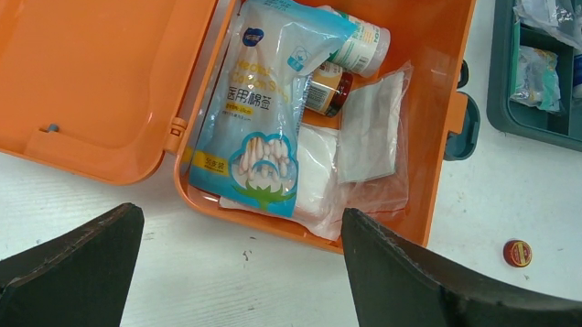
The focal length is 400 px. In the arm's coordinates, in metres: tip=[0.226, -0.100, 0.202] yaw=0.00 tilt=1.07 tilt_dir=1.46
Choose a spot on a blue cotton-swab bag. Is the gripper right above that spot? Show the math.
Blue cotton-swab bag: at (261, 109)
Spot straight below the gripper: (204, 226)
Offset right in the image ≈ 0.037 m
Offset up in the image ≈ 0.088 m
Image right, in the arm's axes = (cos(yaw), sin(yaw)) = (cos(0.00), sin(0.00)) = (1.000, 0.000)
Image up, in the arm's axes = (-sin(yaw), cos(yaw)) = (0.000, 1.000)
Move = offset right · image right + offset up · image up = 0.037 · (1.000, 0.000) + 0.088 · (0.000, 1.000) = (0.037, 0.088) m
New position = tip + move = (0.226, -0.100) + (0.037, 0.088) = (0.263, -0.012) m
Length of the move = √(0.037² + 0.088²) = 0.095 m
Lined up (within 0.02 m)? 0.095 ≥ 0.02, so no
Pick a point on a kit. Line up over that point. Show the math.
Kit: at (436, 8)
Spot straight below the gripper: (204, 226)
Offset right in the image ≈ 0.161 m
Offset up in the image ≈ 0.161 m
Image right, in the arm's axes = (cos(yaw), sin(yaw)) = (cos(0.00), sin(0.00)) = (1.000, 0.000)
Image up, in the arm's axes = (-sin(yaw), cos(yaw)) = (0.000, 1.000)
Move = offset right · image right + offset up · image up = 0.161 · (1.000, 0.000) + 0.161 · (0.000, 1.000) = (0.161, 0.161) m
New position = tip + move = (0.226, -0.100) + (0.161, 0.161) = (0.387, 0.061) m
Length of the move = √(0.161² + 0.161²) = 0.228 m
Lined up already (within 0.02 m)? 0.228 ≥ 0.02, so no
